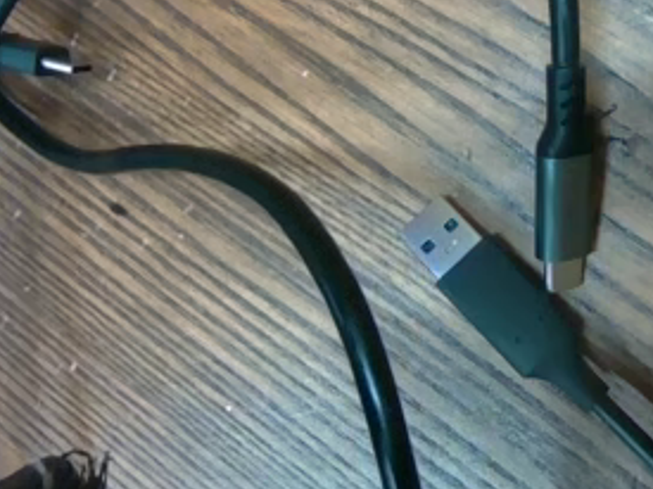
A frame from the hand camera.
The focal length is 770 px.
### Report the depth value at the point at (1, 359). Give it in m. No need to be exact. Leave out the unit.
0.21

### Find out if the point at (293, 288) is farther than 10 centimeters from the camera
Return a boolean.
True

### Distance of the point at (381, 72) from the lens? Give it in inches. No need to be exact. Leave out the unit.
6

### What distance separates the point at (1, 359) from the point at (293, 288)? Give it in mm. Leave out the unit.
83

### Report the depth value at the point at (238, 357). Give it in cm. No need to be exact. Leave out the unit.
18

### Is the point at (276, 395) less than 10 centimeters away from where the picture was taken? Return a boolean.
False

